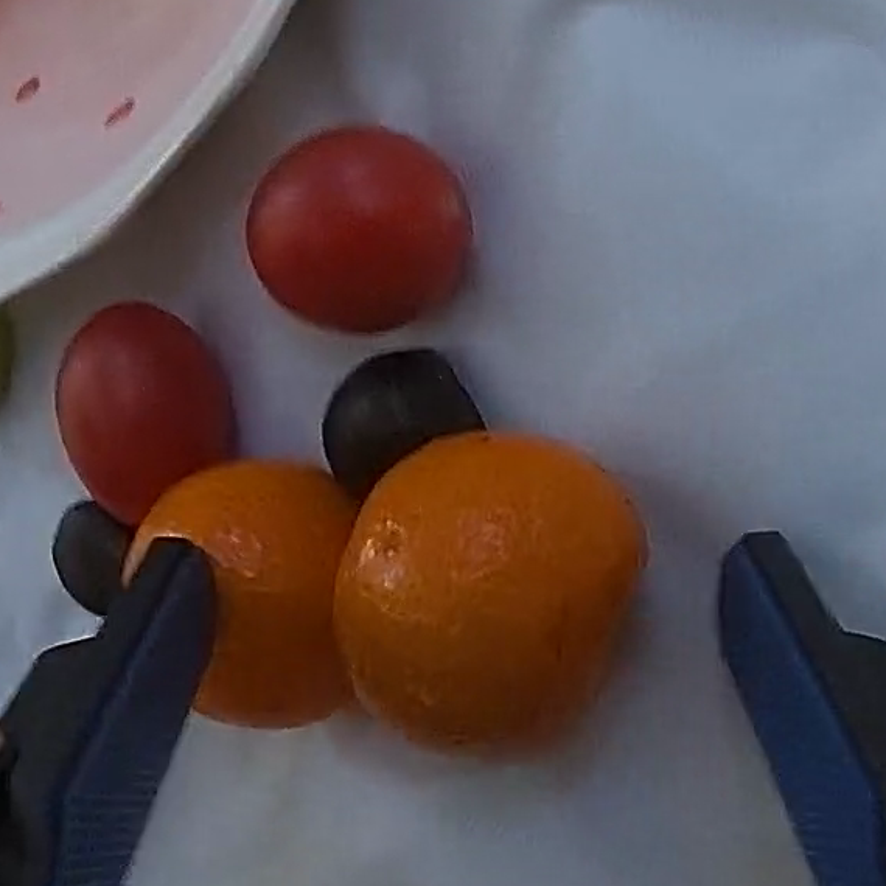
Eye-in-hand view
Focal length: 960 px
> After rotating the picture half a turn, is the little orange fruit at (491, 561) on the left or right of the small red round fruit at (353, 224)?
left
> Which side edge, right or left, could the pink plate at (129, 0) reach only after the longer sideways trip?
right
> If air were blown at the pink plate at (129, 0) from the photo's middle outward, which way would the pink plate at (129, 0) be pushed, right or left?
left
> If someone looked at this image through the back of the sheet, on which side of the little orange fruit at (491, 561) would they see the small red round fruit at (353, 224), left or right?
right
